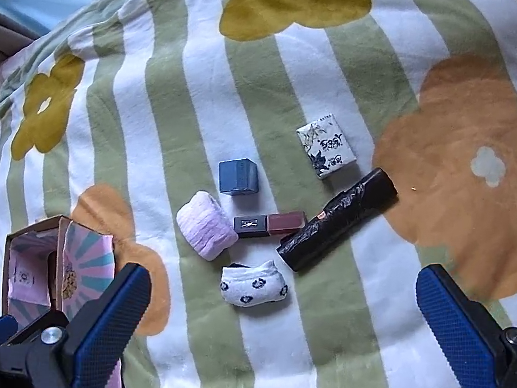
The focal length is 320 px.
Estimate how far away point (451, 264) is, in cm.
27.3
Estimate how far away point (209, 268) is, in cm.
35.2
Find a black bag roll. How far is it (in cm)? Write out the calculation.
Pixel: (337, 220)
Opposite edges: (284, 262), (391, 179)
Size in the image = sqrt((391 - 284)^2 + (262 - 179)^2) = 135 px
Real size ≈ 14.3 cm
Depth = focal length * real size / size in the image = 320 * 14.3 / 135 = 33.9 cm
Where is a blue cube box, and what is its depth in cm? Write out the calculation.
Pixel: (238, 177)
Opposite edges: (219, 179), (258, 175)
Size in the image = sqrt((258 - 219)^2 + (179 - 175)^2) = 39 px
Real size ≈ 4.5 cm
Depth = focal length * real size / size in the image = 320 * 4.5 / 39 = 36.9 cm
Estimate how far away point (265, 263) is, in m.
0.34
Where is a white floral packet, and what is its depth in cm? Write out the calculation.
Pixel: (327, 145)
Opposite edges: (313, 122), (338, 170)
Size in the image = sqrt((338 - 313)^2 + (170 - 122)^2) = 54 px
Real size ≈ 6.0 cm
Depth = focal length * real size / size in the image = 320 * 6.0 / 54 = 35.6 cm
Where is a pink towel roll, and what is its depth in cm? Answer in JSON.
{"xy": [206, 225], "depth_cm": 33.2}
